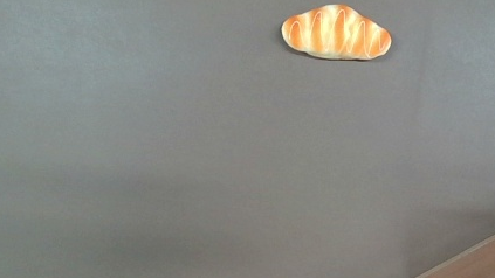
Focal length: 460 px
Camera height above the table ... 24 inches
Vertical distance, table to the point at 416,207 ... 0 inches
